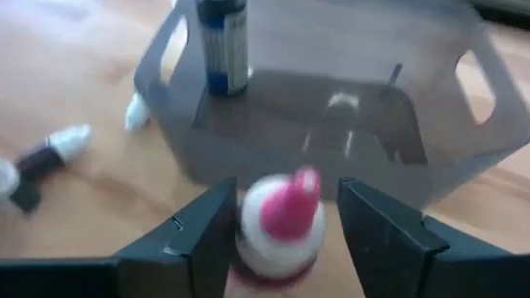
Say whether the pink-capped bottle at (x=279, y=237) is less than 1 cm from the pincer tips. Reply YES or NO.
NO
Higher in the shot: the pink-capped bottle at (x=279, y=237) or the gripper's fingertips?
In the shot, the gripper's fingertips appear higher than the pink-capped bottle at (x=279, y=237).
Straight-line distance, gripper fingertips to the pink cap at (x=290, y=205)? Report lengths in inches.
The gap is 1.0 in.
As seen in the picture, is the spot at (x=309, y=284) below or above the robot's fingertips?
The spot at (x=309, y=284) appears below the robot's fingertips in the picture.
